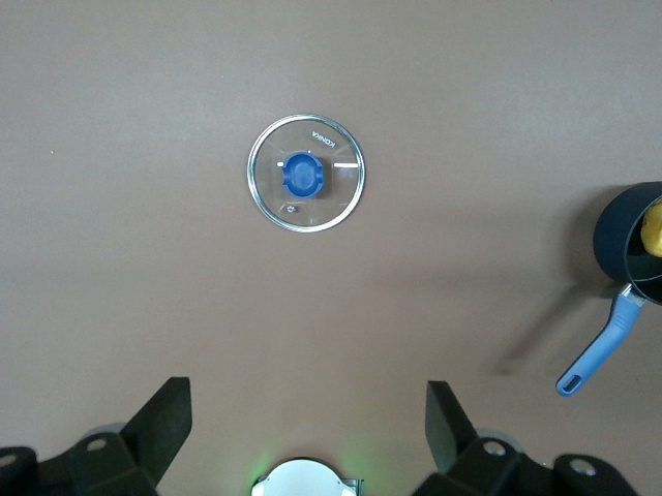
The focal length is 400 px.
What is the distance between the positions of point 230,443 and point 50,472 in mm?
675

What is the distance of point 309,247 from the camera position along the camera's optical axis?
2.040ft

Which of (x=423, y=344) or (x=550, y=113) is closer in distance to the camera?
(x=550, y=113)

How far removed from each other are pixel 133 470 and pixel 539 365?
27.28 inches

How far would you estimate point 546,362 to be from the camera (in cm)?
65.1

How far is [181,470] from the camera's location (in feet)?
2.36

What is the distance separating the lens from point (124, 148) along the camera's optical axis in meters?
0.60

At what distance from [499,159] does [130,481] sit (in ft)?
1.98

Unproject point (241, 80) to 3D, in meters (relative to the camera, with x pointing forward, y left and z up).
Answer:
(0.570, 0.132, 0.247)

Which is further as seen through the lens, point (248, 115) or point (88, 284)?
point (88, 284)

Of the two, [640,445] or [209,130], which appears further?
[640,445]

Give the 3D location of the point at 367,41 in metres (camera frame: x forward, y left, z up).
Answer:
(0.554, -0.047, 0.293)

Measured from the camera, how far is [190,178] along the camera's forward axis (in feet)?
1.98

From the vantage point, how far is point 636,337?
63.6 centimetres

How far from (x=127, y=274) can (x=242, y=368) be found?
0.24 meters

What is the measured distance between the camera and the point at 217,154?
0.59m

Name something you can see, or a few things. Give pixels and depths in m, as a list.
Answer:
- lid (306, 174): 0.540 m

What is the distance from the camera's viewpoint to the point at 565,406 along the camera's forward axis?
26.24 inches
